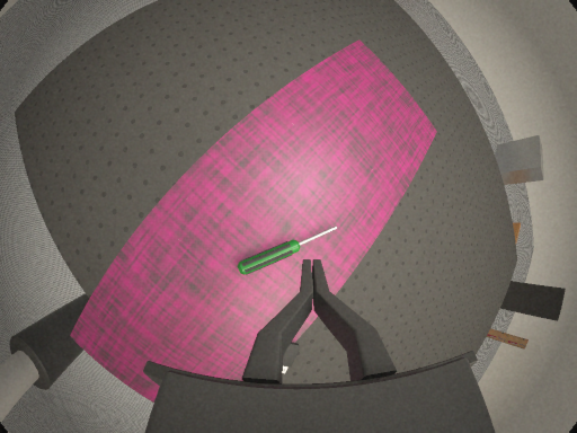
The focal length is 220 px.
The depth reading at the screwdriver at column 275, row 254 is 20.6 centimetres.
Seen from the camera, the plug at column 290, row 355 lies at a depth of 21.3 centimetres.
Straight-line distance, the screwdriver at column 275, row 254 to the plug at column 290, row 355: 12.1 centimetres.
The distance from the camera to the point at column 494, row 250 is 38.7 centimetres.
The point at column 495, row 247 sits 39.0 centimetres from the camera.
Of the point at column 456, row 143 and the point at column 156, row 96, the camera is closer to the point at column 156, row 96.
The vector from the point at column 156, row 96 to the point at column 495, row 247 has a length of 74.4 centimetres.
